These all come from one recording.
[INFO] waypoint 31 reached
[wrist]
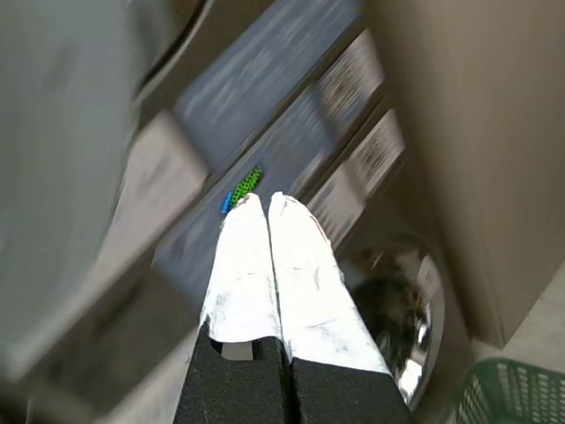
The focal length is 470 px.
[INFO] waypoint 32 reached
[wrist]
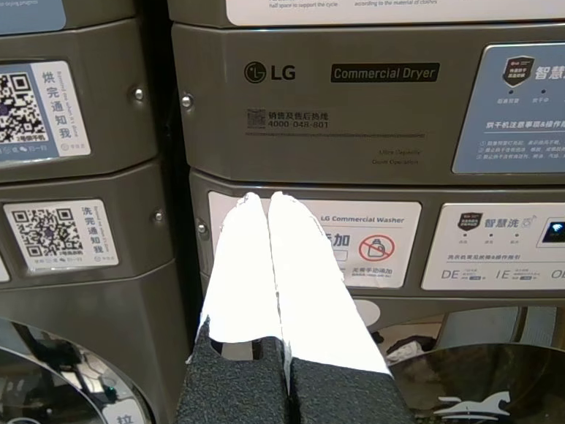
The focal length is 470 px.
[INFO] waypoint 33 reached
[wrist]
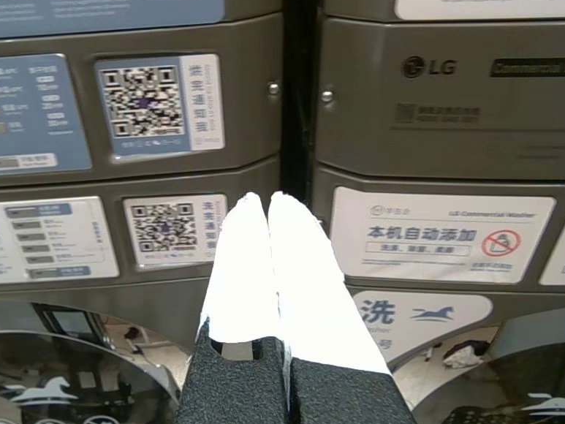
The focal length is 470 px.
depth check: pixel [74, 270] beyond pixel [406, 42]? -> yes
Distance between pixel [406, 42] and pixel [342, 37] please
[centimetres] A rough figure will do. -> Close to 5cm.
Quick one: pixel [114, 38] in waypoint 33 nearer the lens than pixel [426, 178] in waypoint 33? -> yes
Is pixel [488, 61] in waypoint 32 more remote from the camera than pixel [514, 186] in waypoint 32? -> no
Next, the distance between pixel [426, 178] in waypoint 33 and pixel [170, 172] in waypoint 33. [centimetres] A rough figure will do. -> It's about 23cm.
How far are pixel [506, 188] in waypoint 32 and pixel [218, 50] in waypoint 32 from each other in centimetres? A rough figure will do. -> 28cm
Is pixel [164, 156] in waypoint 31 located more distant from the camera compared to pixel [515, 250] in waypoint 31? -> no
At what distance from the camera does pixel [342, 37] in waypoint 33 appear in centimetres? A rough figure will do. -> Depth: 39cm.
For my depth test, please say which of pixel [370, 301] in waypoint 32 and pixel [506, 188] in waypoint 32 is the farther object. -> Pixel [370, 301] in waypoint 32 is the farther one.
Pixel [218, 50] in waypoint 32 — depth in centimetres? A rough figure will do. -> Somewhere near 37cm.
